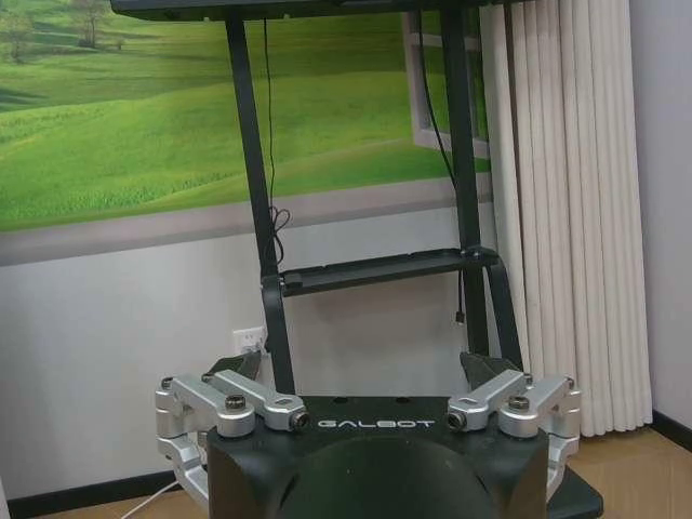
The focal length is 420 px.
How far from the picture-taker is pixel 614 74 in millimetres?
1045

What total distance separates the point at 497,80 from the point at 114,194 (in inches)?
39.41

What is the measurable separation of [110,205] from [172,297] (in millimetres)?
280

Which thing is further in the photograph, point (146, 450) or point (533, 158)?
point (146, 450)

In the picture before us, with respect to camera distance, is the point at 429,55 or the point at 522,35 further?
the point at 429,55

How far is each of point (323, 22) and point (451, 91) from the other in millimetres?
373

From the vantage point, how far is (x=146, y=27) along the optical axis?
1.024 meters

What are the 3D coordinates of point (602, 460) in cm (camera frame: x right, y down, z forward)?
(68.5, 51.9, 110.1)

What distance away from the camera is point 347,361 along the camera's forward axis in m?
1.205

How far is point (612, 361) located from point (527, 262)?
1.243ft

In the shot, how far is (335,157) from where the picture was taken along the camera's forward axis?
1.127 meters

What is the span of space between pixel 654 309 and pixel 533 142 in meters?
0.578

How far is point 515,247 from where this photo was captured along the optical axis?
107.7cm

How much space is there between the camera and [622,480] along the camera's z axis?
1026 millimetres

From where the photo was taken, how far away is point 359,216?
115.7 cm

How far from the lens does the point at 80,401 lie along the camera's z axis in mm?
1128

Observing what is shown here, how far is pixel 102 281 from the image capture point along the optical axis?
3.588 ft

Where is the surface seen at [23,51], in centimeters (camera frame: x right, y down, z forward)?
(-75.9, -50.4, 100.1)

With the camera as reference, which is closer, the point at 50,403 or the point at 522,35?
the point at 522,35

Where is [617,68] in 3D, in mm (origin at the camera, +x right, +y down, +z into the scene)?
(687, -483, 1045)

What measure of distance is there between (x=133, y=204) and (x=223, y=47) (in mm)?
460
